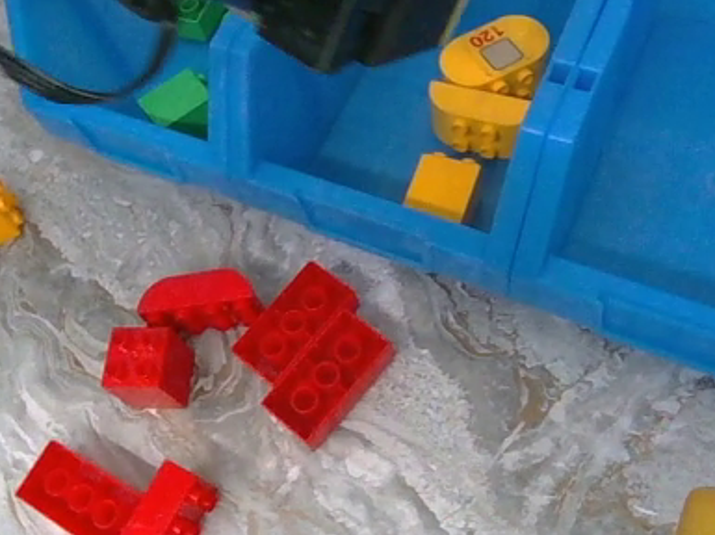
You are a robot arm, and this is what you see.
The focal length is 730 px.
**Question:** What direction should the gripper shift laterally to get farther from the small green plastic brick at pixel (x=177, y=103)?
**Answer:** right

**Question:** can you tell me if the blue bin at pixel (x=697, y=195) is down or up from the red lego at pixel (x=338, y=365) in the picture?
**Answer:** up

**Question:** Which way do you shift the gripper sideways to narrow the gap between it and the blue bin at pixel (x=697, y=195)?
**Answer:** right

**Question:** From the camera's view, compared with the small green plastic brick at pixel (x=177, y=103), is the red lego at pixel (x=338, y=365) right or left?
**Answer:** right

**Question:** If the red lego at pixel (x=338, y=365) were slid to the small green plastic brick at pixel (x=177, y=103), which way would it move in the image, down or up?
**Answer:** up

